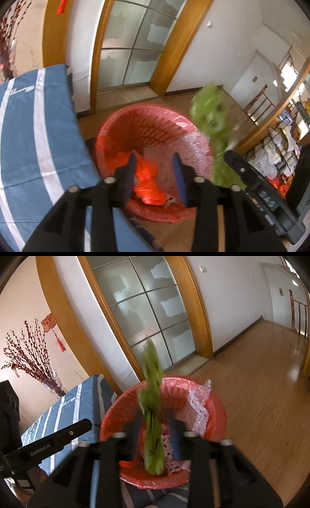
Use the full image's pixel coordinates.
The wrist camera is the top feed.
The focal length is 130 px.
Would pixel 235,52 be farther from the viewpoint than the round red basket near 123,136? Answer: yep
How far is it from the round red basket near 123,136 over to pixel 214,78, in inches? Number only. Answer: 109.8
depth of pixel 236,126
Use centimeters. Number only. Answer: 216.2
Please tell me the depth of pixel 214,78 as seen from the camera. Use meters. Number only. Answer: 2.452
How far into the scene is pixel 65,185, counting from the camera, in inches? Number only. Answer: 5.2
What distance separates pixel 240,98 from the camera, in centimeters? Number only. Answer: 385.4
